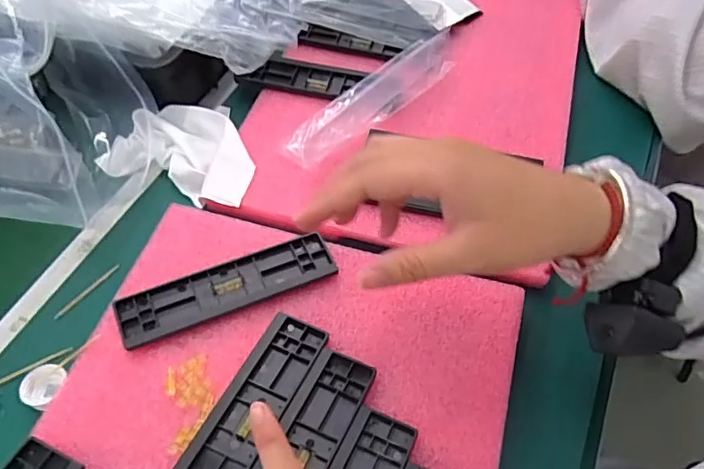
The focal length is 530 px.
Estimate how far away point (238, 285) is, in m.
0.399
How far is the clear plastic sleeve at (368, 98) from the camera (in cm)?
50.6
